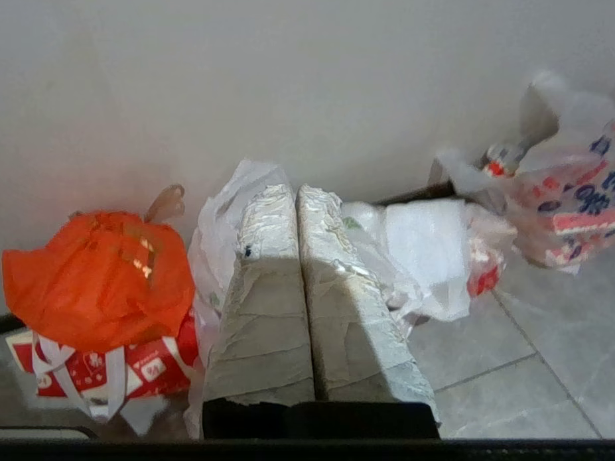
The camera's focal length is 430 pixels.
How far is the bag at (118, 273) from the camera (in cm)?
53.7
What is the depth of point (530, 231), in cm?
80.3
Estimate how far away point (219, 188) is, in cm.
71.8
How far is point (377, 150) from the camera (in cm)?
77.1
